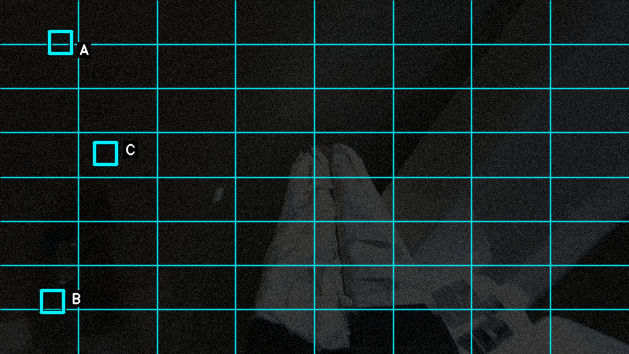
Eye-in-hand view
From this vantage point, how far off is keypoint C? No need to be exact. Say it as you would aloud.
forty centimetres
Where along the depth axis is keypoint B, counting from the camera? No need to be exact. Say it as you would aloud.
fifty-five centimetres
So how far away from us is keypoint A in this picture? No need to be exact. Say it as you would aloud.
thirty-one centimetres
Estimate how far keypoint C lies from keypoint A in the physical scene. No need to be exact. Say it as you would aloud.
thirteen centimetres
